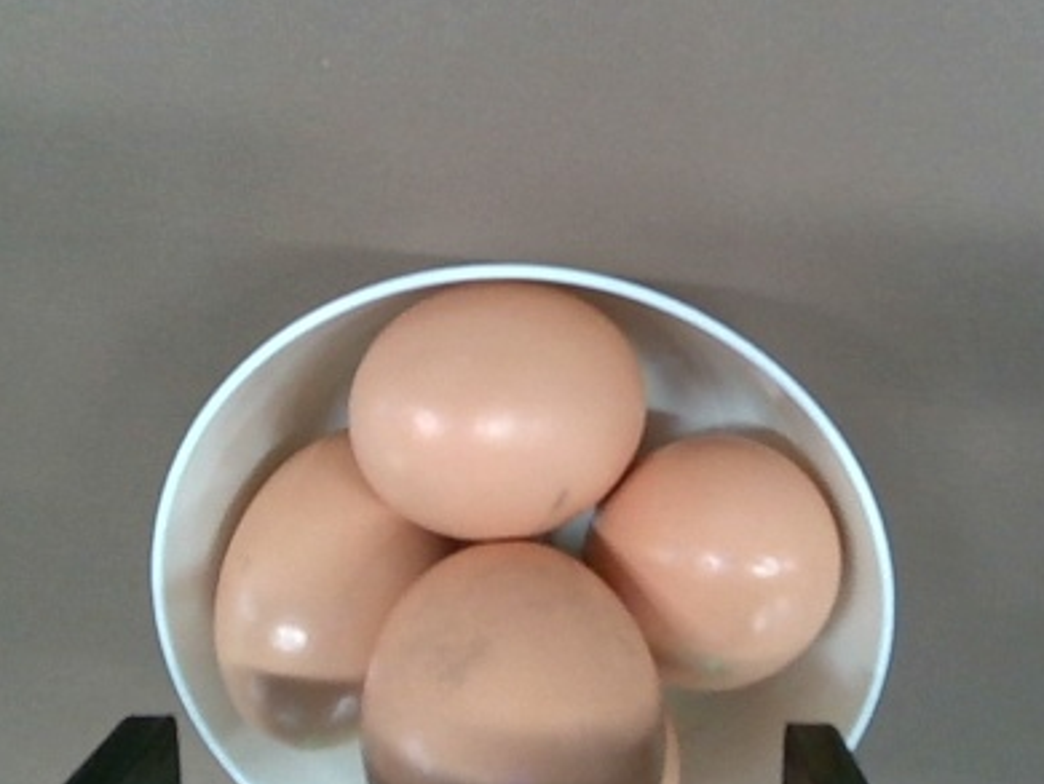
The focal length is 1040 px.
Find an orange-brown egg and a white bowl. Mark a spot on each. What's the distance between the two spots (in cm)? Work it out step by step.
Orange-brown egg: at (512, 705), depth ≈ 13.9 cm
White bowl: at (716, 378), depth ≈ 17.7 cm
Difference in the image plane ≈ 5.5 cm
Depth difference = 17.7 - 13.9 = 3.8 cm
Straight-line distance = sqrt(difference in the image plane^2 + depth difference^2) = sqrt(5.5^2 + 3.8^2) = 6.7 cm
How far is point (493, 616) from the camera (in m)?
0.145
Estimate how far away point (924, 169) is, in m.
0.183
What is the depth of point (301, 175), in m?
0.190
